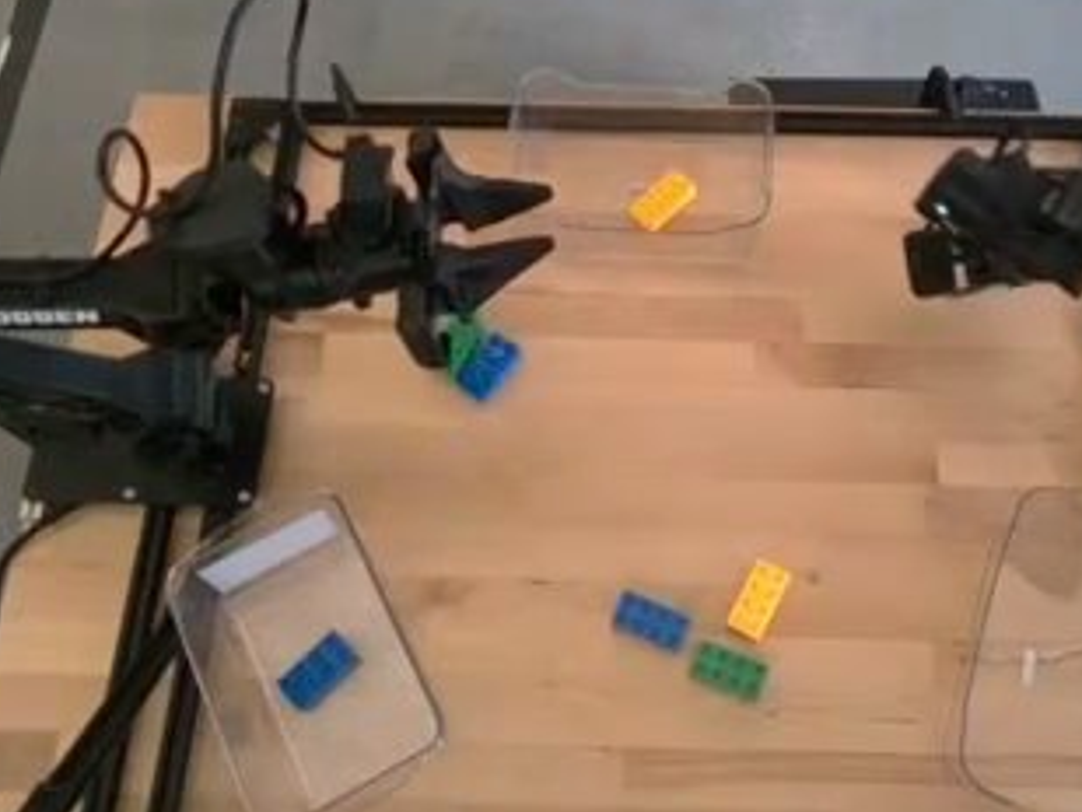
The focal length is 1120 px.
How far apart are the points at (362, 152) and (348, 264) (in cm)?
7.9
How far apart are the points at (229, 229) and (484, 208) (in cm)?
17.5
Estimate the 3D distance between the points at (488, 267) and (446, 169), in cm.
7.9
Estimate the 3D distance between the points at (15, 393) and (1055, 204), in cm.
79.7
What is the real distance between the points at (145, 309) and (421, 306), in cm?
20.2
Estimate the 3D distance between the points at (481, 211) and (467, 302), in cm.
7.4
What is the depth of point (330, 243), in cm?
73.4
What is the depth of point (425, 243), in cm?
75.4
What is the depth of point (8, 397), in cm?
83.7
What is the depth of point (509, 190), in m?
0.762
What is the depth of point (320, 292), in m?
0.748
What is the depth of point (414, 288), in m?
0.693
